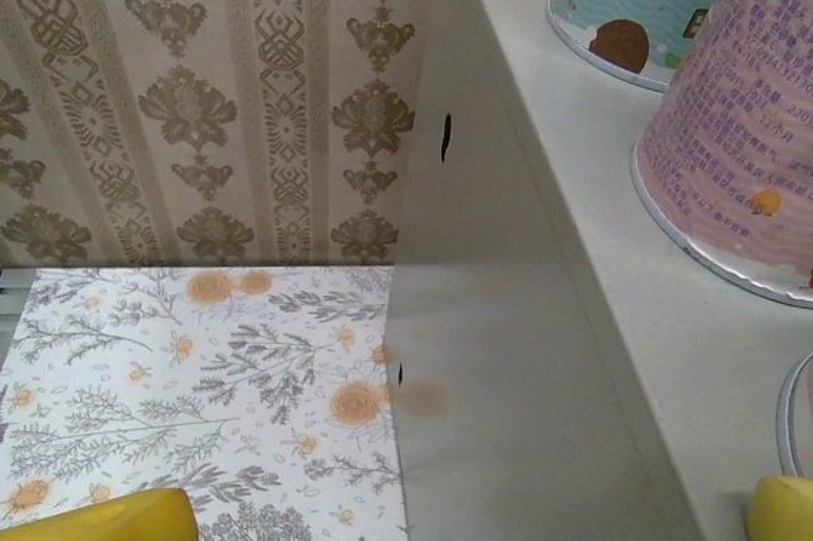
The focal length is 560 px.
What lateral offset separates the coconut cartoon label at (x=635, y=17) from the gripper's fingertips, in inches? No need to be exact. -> 2 inches to the right, more or less.
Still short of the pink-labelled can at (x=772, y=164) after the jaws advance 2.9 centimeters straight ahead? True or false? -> true
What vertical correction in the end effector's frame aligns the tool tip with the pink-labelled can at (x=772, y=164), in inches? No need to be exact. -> Go 2 inches up.
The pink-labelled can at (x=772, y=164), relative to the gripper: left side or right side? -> Right, that's it.
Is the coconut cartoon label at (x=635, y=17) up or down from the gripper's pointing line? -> Move up.
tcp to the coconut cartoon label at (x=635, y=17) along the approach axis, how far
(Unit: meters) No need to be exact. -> 0.12 meters or so.
